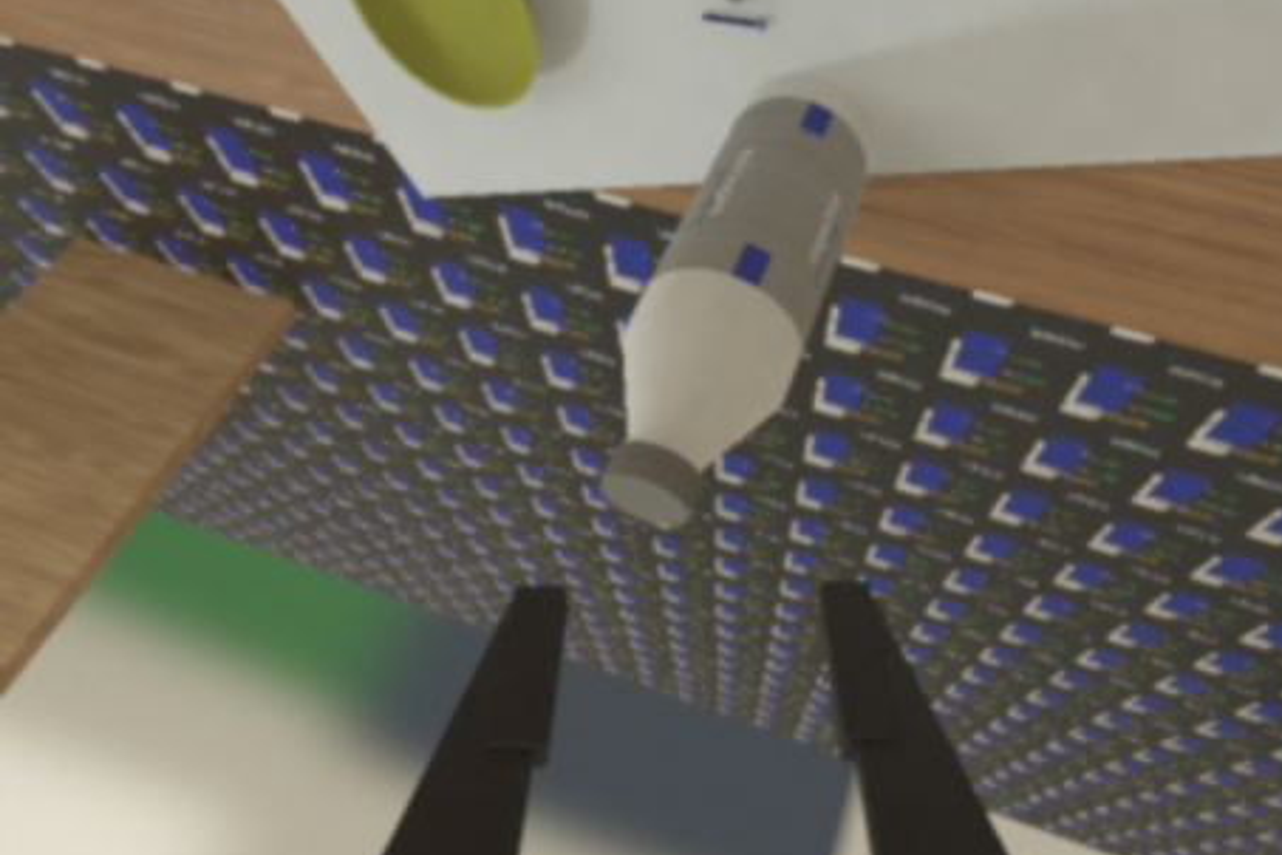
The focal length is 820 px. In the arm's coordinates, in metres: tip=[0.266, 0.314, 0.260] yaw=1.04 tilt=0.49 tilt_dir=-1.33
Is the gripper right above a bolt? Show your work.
Bolt: pixel (737, 21)
Going straight down, the gripper lands: above the picture
Offset right in the picture: about -0.071 m
Offset up in the picture: about -0.055 m
Picture right, in the arm's axes = (cos(yaw), sin(yaw)) = (cos(1.04), sin(1.04)) = (0.506, 0.862)
Picture up, in the arm's axes = (-sin(yaw), cos(yaw)) = (-0.862, 0.506)
Move = offset right * picture right + offset up * picture up = -0.071 * (0.506, 0.862) + (-0.055) * (-0.862, 0.506) = (0.011, -0.089) m
Goal = tip + move = (0.266, 0.314) + (0.011, -0.089) = (0.277, 0.225) m
Length of the move = sqrt(0.011^2 + (-0.089)^2) = 0.090 m
Lined up (within 0.02 m)? 0.090 >= 0.02, so no
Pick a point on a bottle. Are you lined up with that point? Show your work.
Bottle: pixel (737, 290)
Going straight down, the gripper lands: above the picture
Offset right in the picture: about -0.033 m
Offset up in the picture: about -0.072 m
Picture right, in the arm's axes = (cos(yaw), sin(yaw)) = (cos(1.04), sin(1.04)) = (0.506, 0.862)
Picture up, in the arm's axes = (-sin(yaw), cos(yaw)) = (-0.862, 0.506)
Move = offset right * picture right + offset up * picture up = -0.033 * (0.506, 0.862) + (-0.072) * (-0.862, 0.506) = (0.045, -0.065) m
Goal = tip + move = (0.266, 0.314) + (0.045, -0.065) = (0.311, 0.249) m
Length of the move = sqrt(0.045^2 + (-0.065)^2) = 0.079 m
Lined up (within 0.02 m)? 0.079 >= 0.02, so no
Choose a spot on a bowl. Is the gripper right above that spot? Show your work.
Bowl: pixel (442, 9)
Going straight down, the gripper lands: above the picture
Offset right in the picture: about -0.201 m
Offset up in the picture: about -0.080 m
Picture right, in the arm's axes = (cos(yaw), sin(yaw)) = (cos(1.04), sin(1.04)) = (0.506, 0.862)
Picture up, in the arm's axes = (-sin(yaw), cos(yaw)) = (-0.862, 0.506)
Move = offset right * picture right + offset up * picture up = -0.201 * (0.506, 0.862) + (-0.080) * (-0.862, 0.506) = (-0.033, -0.214) m
Goal = tip + move = (0.266, 0.314) + (-0.033, -0.214) = (0.233, 0.100) m
Length of the move = sqrt((-0.033)^2 + (-0.214)^2) = 0.217 m
Lined up (within 0.02 m)? 0.217 >= 0.02, so no
